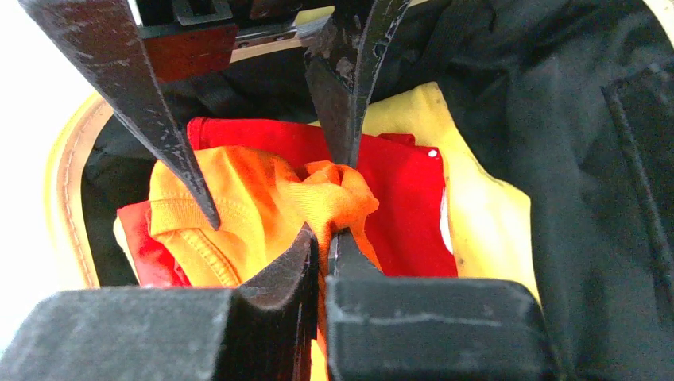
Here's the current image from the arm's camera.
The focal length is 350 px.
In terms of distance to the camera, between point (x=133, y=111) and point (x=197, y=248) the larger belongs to point (x=197, y=248).
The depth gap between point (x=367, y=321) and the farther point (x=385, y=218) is 21 centimeters.
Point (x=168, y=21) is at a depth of 13 centimeters.
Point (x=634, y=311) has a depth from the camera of 25 centimeters.
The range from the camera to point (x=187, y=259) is 23 centimeters.
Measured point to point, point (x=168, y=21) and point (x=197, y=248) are 15 centimeters apart.
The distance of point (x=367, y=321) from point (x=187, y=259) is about 23 centimeters.
